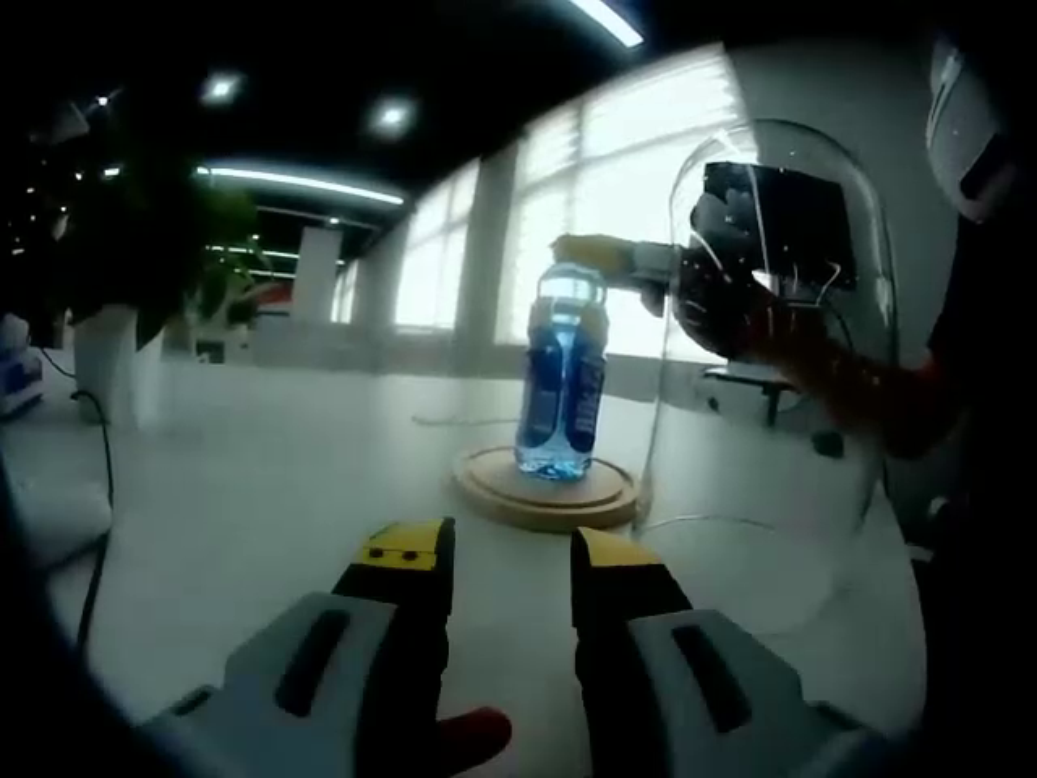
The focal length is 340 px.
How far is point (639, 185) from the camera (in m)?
1.530
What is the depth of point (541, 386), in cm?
27.7
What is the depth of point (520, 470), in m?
0.300
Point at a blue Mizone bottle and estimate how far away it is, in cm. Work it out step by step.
Location: (567, 316)
Edge pixels: (527, 366), (602, 375)
Span in pixels = √((602 − 527)² + (375 − 366)²) = 76 px
Actual span ≈ 6.3 cm
Depth = focal length × actual span / span in pixels = 340 × 6.3 / 76 = 28.2 cm
